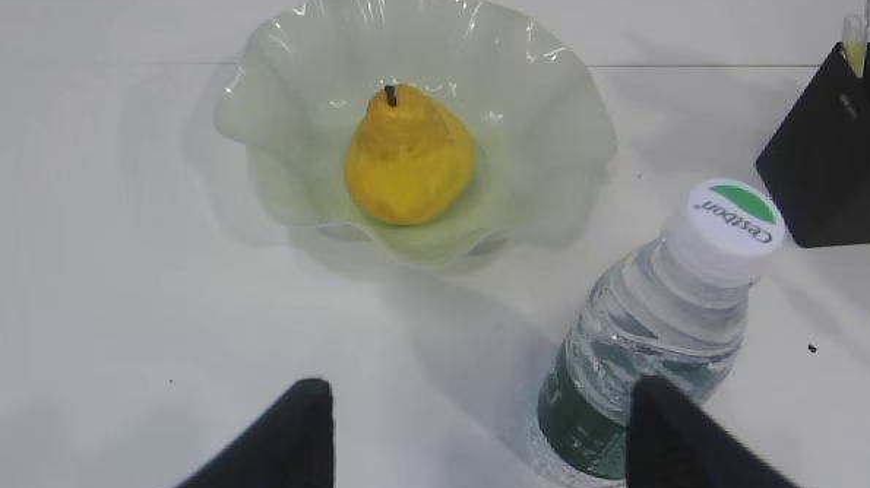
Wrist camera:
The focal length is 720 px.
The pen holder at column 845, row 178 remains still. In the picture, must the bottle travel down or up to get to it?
Up.
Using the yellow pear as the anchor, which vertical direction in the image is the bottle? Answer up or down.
Down.
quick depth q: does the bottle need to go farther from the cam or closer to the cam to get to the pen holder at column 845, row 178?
Farther.
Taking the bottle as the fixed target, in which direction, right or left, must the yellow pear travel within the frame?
Right.
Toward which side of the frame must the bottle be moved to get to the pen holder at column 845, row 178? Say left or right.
Right.
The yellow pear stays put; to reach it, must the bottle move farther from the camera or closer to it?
Farther.
